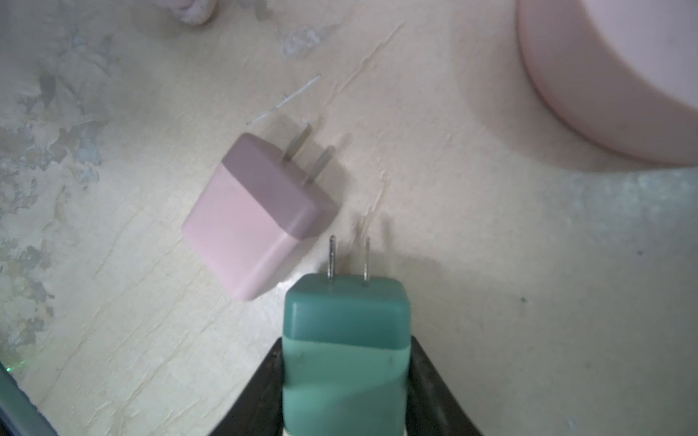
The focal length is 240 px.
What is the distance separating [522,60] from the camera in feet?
0.292

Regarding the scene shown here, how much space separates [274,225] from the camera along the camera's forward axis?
8.2cm

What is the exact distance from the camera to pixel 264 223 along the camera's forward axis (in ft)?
0.272

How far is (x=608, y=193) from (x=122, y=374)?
0.761 ft

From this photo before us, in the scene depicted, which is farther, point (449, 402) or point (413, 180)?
point (413, 180)

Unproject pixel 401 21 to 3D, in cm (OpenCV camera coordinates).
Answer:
(2.3, -7.3, 9.9)

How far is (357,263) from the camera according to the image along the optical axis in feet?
0.337

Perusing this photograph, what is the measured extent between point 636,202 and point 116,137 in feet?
0.755

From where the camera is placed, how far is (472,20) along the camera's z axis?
0.305 ft

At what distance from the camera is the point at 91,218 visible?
138mm

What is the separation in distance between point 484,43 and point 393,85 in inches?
1.38

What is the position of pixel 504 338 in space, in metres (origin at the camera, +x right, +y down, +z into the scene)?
(0.059, 0.042, 0.090)

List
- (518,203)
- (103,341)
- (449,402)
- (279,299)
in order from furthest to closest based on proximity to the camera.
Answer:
1. (103,341)
2. (279,299)
3. (518,203)
4. (449,402)

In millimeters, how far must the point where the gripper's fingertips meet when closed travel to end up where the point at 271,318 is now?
38

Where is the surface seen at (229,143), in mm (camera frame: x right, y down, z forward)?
(-55, -32, 117)

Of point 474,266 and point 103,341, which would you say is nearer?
point 474,266

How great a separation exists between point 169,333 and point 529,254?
166 mm

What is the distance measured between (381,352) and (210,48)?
14.6 centimetres

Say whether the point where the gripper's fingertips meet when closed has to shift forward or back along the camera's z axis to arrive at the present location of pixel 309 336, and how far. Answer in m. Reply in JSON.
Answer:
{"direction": "back", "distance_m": 0.018}

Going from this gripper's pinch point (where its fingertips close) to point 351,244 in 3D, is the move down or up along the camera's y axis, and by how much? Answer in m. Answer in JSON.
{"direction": "up", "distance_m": 0.039}

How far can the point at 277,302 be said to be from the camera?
0.111m

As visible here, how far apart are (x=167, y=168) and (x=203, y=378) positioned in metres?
0.100

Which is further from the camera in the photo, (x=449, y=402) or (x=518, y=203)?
(x=518, y=203)

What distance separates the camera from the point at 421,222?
0.318 ft

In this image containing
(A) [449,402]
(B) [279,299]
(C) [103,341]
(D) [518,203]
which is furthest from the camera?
(C) [103,341]

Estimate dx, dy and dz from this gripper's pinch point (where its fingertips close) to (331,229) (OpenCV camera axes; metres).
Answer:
(-0.005, -0.045, 0.011)

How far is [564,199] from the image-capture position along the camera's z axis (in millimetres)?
86
